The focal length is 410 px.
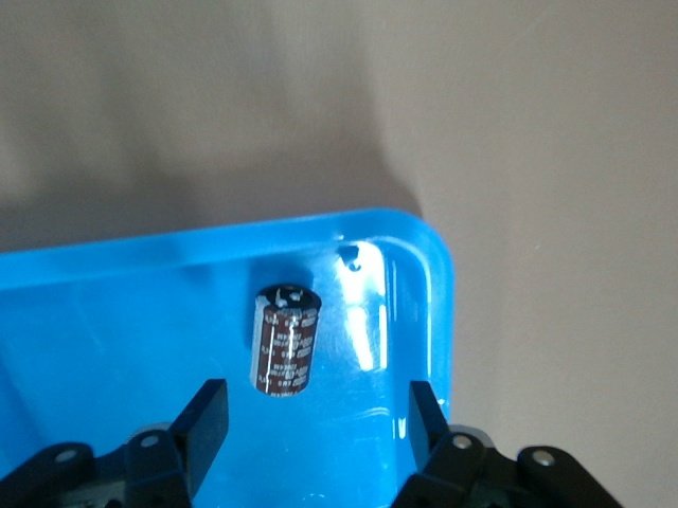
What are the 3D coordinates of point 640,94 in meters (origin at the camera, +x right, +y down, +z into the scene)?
(0.142, -0.078, 0.194)

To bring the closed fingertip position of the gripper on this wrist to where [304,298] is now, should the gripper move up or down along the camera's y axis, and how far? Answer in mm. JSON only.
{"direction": "up", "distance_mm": 43}

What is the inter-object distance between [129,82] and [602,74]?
8.16 inches

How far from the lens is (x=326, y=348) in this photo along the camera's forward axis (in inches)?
8.74

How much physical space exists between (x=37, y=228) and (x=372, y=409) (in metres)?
0.194

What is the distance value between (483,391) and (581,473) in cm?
16.1

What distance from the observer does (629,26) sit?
0.596 feet

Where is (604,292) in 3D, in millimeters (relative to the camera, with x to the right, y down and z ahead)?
(152, 20, 236)

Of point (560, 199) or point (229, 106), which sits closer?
point (229, 106)

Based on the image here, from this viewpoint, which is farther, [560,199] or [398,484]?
[398,484]

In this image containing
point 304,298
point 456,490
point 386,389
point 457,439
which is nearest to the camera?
point 456,490

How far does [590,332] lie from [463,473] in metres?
0.192

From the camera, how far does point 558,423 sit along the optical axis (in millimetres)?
273

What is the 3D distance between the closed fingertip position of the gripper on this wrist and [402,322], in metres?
0.068

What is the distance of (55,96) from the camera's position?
161 millimetres

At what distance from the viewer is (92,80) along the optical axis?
16.1cm

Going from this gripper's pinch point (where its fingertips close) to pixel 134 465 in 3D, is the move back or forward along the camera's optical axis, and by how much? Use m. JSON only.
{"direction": "back", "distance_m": 0.062}

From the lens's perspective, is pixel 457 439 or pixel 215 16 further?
pixel 215 16

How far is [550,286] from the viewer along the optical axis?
0.752 feet

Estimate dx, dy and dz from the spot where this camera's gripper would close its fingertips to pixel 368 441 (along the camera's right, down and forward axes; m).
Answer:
(0.026, 0.051, 0.088)

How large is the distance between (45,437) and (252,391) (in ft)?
0.368

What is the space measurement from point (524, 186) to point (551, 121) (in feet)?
0.106

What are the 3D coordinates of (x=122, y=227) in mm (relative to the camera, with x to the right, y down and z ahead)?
(-99, -14, 185)

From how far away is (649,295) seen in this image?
242mm

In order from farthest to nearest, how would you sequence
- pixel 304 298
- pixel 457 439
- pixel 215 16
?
pixel 304 298, pixel 215 16, pixel 457 439

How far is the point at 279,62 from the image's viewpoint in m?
0.168

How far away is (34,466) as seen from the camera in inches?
3.98
